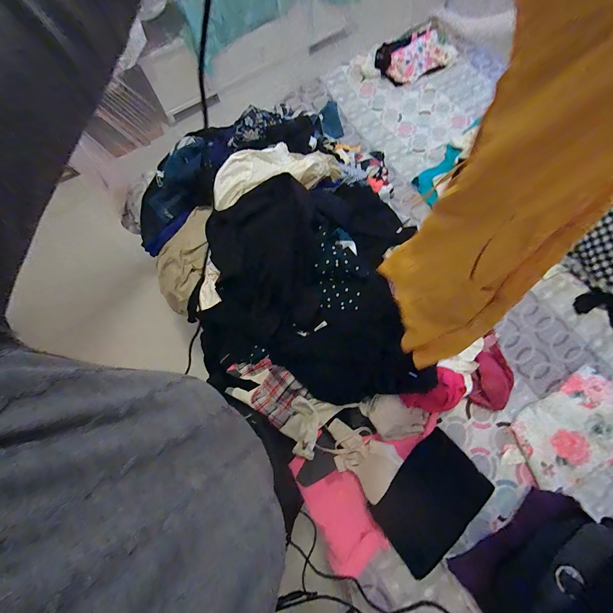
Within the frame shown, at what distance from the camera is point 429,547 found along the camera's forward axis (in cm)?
73.0

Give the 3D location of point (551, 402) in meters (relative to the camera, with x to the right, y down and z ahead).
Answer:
(0.713, 0.279, 0.823)

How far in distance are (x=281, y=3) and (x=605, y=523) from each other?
2.61 metres

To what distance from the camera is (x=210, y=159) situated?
1.10 m

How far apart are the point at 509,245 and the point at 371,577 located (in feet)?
2.78

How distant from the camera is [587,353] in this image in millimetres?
887

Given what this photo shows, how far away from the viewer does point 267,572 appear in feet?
0.67

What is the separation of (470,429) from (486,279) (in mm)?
574

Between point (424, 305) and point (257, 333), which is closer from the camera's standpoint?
point (424, 305)

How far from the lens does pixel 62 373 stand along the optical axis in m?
0.19

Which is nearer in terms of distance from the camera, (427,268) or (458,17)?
(427,268)

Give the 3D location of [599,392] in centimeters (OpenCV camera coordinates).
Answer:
(82.5, 24.1, 79.6)

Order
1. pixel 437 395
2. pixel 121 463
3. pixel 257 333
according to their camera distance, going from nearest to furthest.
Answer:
1. pixel 121 463
2. pixel 437 395
3. pixel 257 333

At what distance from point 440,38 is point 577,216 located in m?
1.59

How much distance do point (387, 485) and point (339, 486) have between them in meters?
0.14

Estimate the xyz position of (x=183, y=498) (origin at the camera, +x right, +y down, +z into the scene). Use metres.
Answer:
(-0.085, 0.134, 0.197)

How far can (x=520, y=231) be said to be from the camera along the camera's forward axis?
360mm

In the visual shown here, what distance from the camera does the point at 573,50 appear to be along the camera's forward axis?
0.26 meters

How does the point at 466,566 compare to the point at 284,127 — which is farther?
the point at 284,127

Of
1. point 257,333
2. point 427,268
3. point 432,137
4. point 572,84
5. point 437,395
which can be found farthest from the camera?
point 432,137

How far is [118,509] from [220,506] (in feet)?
0.23

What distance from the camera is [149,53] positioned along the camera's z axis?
1617 millimetres

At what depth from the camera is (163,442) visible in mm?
204
